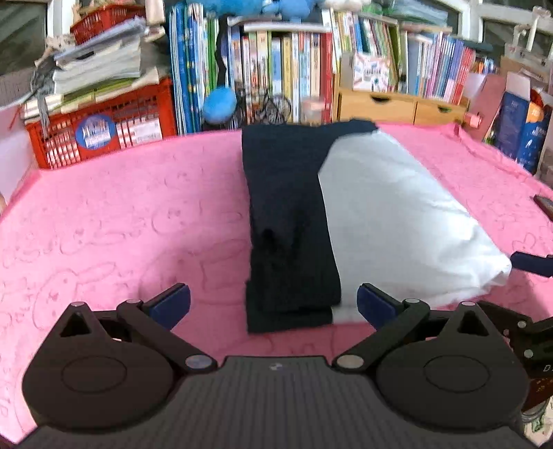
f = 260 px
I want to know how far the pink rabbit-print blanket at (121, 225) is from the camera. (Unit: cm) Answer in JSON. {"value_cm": 25.8}
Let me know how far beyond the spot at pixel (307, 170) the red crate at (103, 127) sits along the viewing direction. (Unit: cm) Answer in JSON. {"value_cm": 18.6}
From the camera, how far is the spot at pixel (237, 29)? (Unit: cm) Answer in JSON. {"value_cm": 41.9}
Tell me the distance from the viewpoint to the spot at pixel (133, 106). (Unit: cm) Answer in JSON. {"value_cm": 41.6}
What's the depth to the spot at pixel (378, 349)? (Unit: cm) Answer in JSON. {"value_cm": 6.3}
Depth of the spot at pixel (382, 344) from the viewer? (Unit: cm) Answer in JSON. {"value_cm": 6.5}
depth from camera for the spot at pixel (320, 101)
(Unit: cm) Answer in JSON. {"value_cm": 53.8}
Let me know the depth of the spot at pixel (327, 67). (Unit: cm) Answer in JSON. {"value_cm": 48.6}
